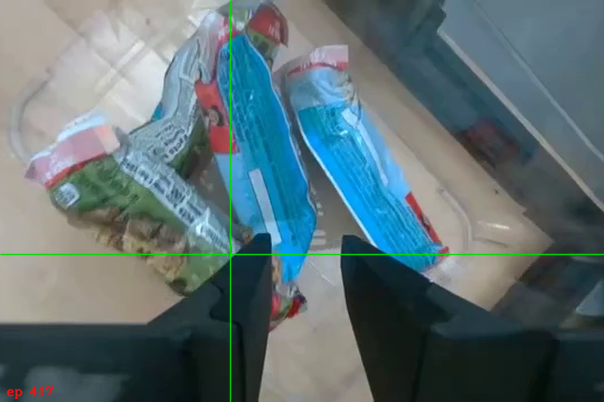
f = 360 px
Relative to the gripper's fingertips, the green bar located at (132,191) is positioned 6.4 centimeters to the left, 1.0 centimeters up and 3.4 centimeters forward.
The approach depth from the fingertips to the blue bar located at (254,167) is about 4.9 centimeters.
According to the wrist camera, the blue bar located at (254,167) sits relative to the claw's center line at 1.5 centimeters up.
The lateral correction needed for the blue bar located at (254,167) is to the left.
